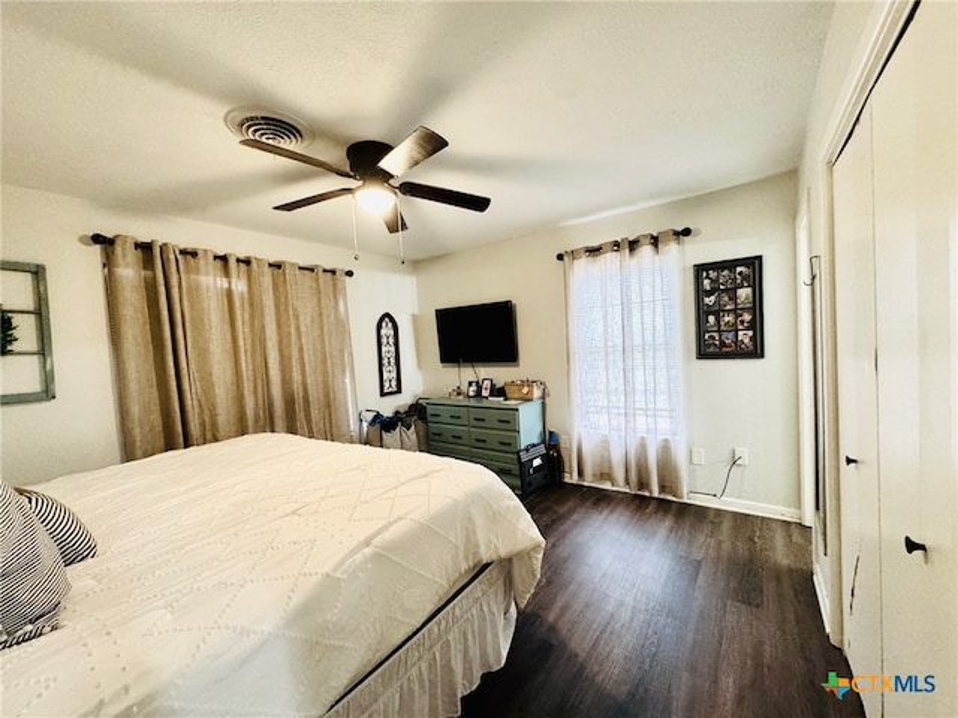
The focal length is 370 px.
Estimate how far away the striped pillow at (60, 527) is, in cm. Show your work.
Edges: (20, 487), (71, 565)
True size ≈ 28.1 cm
Size in the image = sqrt((71 - 20)^2 + (565 - 487)^2) = 93 px
Depth = focal length * true size / size in the image = 370 * 28.1 / 93 = 111.8 cm
